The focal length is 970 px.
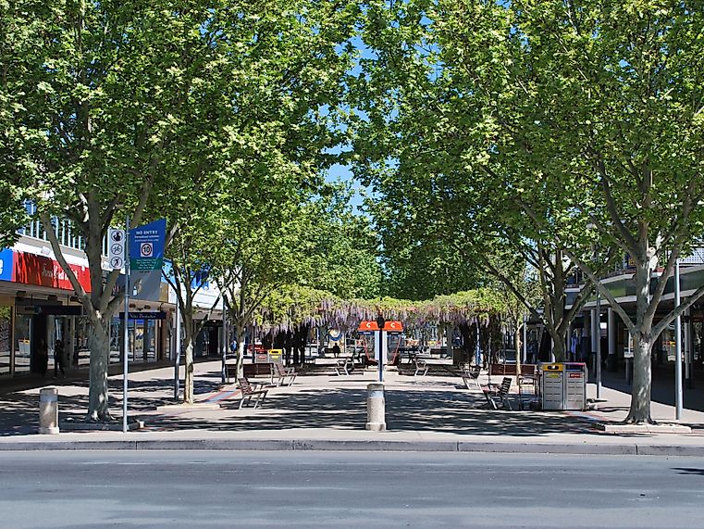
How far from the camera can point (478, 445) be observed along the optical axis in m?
17.3

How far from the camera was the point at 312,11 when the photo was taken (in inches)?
794

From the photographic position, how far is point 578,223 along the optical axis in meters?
22.2

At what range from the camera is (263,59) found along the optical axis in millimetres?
18611

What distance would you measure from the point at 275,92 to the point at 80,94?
3889 mm

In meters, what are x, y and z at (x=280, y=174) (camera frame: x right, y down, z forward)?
(-1.34, -1.68, 18.17)

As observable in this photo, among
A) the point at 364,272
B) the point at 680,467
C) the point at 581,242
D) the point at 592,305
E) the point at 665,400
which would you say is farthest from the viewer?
the point at 364,272

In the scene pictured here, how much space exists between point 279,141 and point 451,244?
37.5 ft

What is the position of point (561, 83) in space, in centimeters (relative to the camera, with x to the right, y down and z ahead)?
(395, -341, 1824)

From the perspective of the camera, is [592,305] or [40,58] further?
[592,305]

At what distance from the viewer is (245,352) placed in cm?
7245

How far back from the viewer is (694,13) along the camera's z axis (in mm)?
18189

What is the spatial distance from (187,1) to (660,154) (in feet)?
30.3

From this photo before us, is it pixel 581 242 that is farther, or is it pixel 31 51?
pixel 581 242

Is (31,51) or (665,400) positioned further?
(665,400)

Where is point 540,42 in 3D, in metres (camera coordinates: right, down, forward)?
(3.70, -4.35, 18.95)

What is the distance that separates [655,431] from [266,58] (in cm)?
1071

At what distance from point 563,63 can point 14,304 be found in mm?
27436

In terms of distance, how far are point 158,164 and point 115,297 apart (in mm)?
3304

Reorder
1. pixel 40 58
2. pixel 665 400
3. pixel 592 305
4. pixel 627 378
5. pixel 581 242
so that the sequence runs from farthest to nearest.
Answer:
1. pixel 592 305
2. pixel 627 378
3. pixel 665 400
4. pixel 581 242
5. pixel 40 58

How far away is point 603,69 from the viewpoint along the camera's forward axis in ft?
59.9

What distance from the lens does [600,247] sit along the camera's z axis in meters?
29.4

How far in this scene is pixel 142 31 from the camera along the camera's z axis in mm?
17678
